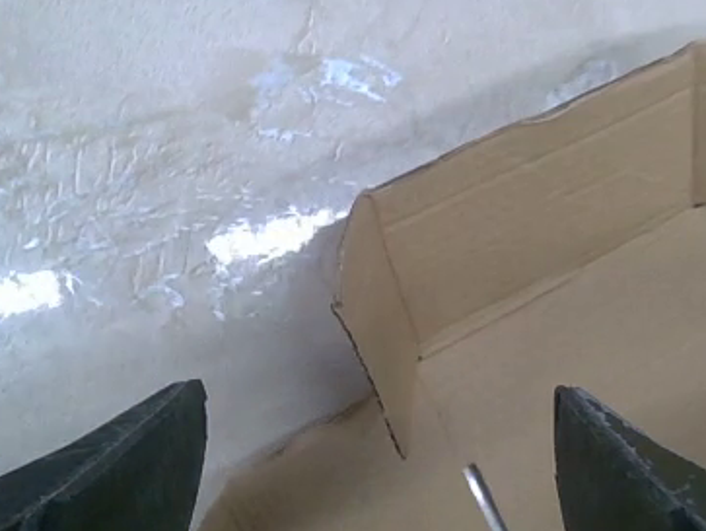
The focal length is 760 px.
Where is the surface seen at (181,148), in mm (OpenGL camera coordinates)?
(-48, 33, -220)

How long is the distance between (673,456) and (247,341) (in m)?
0.14

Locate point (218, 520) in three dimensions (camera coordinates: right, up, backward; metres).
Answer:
(-0.033, -0.064, -0.193)

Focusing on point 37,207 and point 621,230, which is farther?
point 621,230

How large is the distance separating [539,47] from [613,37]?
0.090 ft

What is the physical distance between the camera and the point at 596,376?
23.7 centimetres

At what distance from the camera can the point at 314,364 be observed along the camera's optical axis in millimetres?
223

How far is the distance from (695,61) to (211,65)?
144 mm

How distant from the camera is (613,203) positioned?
9.26 inches

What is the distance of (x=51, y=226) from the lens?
21.3 centimetres

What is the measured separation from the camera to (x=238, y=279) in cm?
22.1

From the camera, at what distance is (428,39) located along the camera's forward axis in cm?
23.5

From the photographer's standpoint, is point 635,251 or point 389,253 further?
point 635,251

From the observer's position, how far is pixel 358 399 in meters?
0.22

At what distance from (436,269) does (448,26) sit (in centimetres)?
7.8

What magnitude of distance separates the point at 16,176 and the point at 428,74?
0.398 ft

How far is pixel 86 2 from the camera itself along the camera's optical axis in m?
0.22

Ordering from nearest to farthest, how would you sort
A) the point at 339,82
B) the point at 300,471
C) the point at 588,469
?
the point at 588,469 < the point at 300,471 < the point at 339,82

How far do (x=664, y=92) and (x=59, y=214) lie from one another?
0.18m

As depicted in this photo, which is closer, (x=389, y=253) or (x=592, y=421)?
(x=592, y=421)

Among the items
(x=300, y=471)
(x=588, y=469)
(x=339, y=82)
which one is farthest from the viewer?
(x=339, y=82)

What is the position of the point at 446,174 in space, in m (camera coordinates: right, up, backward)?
(0.026, 0.025, -0.208)

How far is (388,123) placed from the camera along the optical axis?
23.1 cm
